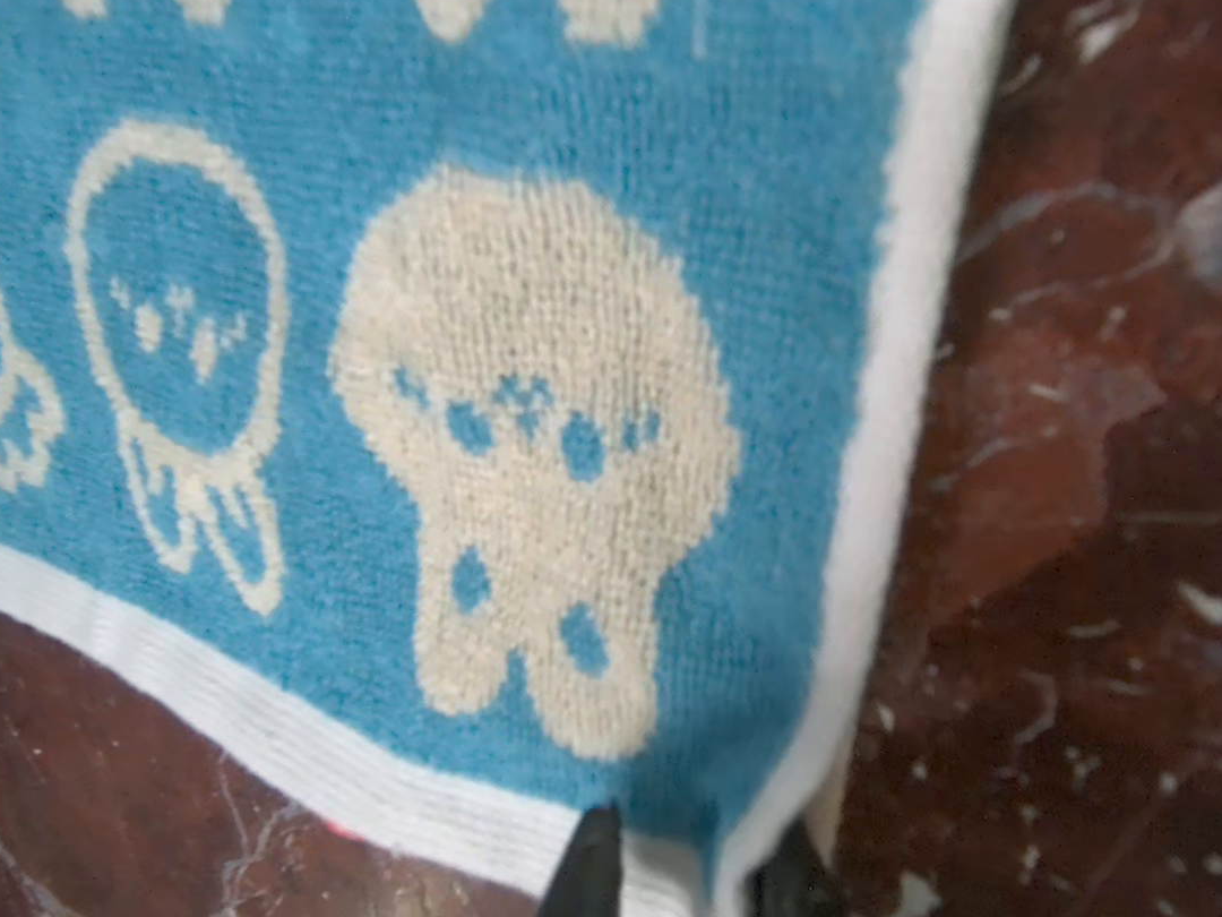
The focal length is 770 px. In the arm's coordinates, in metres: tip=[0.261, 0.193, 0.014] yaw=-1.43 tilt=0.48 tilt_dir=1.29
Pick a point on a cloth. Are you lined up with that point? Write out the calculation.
Cloth: at (327, 134)
Where the gripper would land: (672, 842)
Gap right in the picture ~ -0.043 m
Gap up in the picture ~ 0.078 m
Picture right, in the arm's axes = (cos(yaw), sin(yaw)) = (cos(-1.43), sin(-1.43)) = (0.140, -0.990)
Picture up, in the arm's axes = (-sin(yaw), cos(yaw)) = (0.990, 0.140)
Move = gap right * picture right + gap up * picture up = -0.043 * (0.140, -0.990) + 0.078 * (0.990, 0.140) = (0.071, 0.053) m
Target = tip + move = (0.261, 0.193) + (0.071, 0.053) = (0.332, 0.246) m
Distance to move = sqrt(0.071**2 + 0.053**2) = 0.089 m
Lined up (within 0.02 m)? 0.089 >= 0.02, so no
